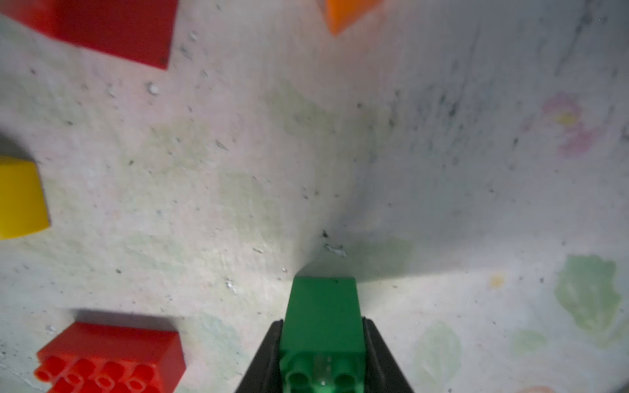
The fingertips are 2.3 centimetres off the table.
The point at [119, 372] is 1.8 centimetres above the table.
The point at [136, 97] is 0.0 centimetres above the table.
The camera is 9.4 centimetres above the table.
